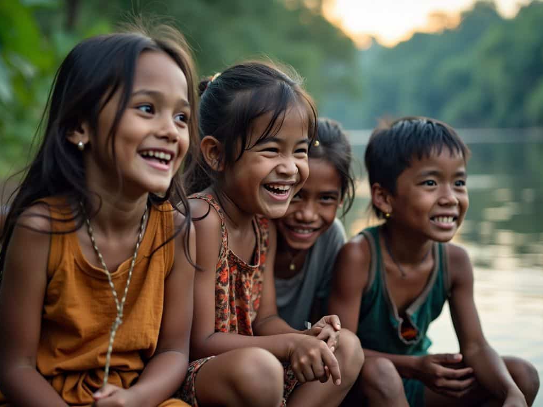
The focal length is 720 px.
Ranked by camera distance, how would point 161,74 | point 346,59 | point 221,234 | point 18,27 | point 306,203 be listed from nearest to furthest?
point 161,74
point 221,234
point 306,203
point 18,27
point 346,59

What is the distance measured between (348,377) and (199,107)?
3.44ft

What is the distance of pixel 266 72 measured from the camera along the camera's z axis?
7.93 feet

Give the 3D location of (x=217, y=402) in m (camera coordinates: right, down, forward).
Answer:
(-0.15, 0.54, 1.95)

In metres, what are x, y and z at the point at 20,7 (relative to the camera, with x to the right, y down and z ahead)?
(-2.86, -2.24, 8.14)

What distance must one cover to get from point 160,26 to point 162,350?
3.08 feet

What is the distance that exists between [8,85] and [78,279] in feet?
23.9

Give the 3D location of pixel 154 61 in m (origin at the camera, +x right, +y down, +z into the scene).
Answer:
(-0.31, -0.37, 1.86)

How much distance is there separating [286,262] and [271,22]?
89.8ft

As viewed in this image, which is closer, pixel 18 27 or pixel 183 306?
pixel 183 306

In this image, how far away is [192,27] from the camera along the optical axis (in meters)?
19.9

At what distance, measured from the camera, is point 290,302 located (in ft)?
9.84

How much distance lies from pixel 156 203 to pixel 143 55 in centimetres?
43

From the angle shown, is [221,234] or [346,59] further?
[346,59]

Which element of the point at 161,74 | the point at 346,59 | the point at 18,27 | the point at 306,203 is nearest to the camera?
the point at 161,74

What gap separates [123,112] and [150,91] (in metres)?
0.09

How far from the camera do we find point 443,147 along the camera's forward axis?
110 inches

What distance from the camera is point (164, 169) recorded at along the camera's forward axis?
185 cm

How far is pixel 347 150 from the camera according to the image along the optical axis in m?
2.93

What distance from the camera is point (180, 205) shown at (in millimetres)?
2182

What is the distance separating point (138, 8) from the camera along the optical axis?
2.69 meters

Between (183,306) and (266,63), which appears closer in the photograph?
(183,306)

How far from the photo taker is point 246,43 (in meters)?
23.6
